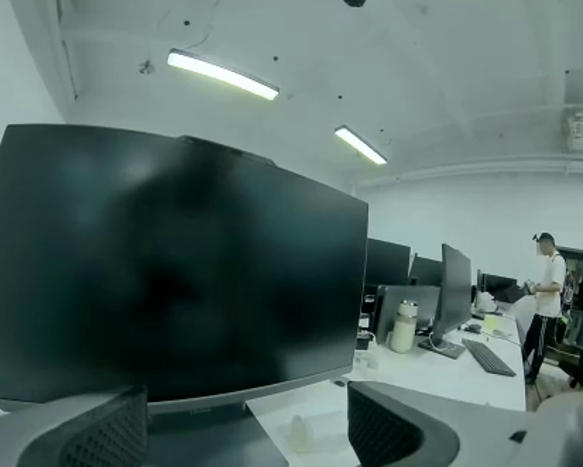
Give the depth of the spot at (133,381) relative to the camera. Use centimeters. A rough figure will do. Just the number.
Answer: 15
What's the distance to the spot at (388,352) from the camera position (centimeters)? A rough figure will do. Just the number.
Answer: 75
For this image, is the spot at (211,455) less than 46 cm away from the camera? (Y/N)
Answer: Y
